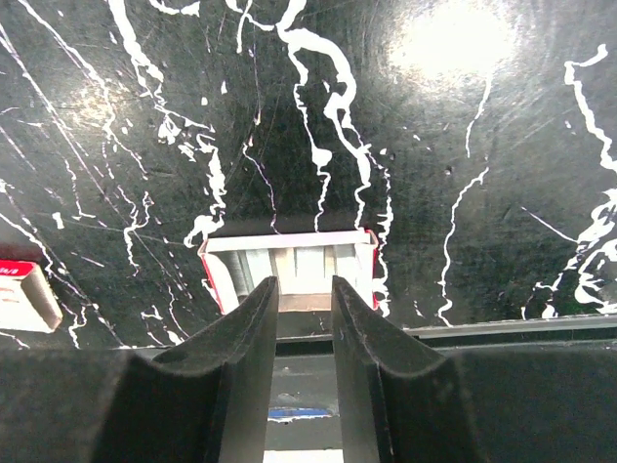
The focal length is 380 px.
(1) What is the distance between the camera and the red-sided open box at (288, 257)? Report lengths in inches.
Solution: approx. 6.4 in
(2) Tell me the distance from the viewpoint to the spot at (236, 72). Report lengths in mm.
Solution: approx. 119 mm
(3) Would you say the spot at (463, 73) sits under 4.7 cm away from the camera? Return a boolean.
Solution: false
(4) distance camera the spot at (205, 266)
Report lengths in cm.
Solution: approx. 16.1 cm
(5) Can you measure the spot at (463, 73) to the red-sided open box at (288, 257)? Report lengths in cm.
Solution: approx. 9.3 cm
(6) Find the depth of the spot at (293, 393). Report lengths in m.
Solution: approx. 0.242 m
